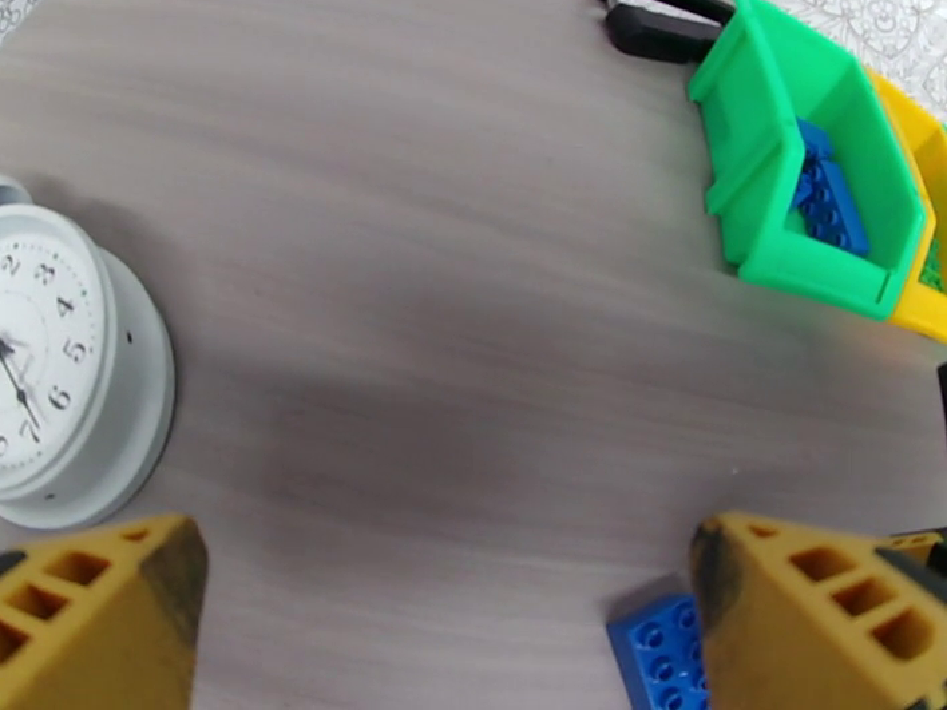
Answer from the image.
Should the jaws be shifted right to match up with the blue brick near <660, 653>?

Yep.

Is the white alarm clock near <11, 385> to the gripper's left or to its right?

left

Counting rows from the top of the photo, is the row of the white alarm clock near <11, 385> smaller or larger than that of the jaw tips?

Smaller.

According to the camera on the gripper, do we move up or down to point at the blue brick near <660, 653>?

down

